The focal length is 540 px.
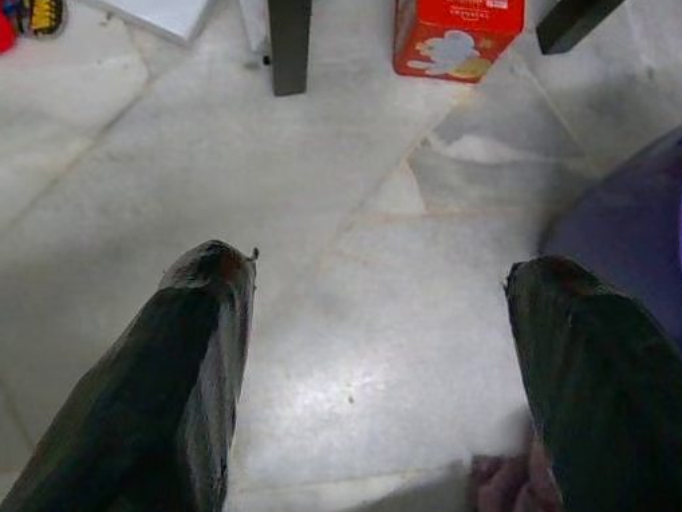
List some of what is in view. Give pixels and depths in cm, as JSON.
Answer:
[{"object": "pinkish cloth", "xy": [519, 507], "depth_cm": 57.1}, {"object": "red box", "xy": [461, 6], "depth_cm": 54.9}]

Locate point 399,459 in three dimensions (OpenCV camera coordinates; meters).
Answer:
(0.068, 0.235, 0.631)

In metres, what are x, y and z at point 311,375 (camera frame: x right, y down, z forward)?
(-0.034, 0.138, 0.626)

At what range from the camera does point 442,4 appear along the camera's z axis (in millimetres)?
547

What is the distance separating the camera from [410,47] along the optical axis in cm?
59.3

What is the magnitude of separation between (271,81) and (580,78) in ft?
1.281

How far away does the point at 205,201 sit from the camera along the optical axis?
0.625 meters

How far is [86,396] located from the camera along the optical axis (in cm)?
6.0

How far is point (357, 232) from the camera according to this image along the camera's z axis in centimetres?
64.1

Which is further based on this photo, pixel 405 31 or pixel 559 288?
pixel 405 31

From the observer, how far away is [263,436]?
61.7cm

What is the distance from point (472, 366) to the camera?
645 mm

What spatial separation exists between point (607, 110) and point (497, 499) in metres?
0.489

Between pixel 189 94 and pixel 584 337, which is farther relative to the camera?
pixel 189 94

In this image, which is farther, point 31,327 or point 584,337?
point 31,327

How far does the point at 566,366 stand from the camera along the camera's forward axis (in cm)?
7.8

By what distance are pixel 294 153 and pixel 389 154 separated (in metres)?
0.114

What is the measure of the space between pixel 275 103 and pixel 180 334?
606 millimetres
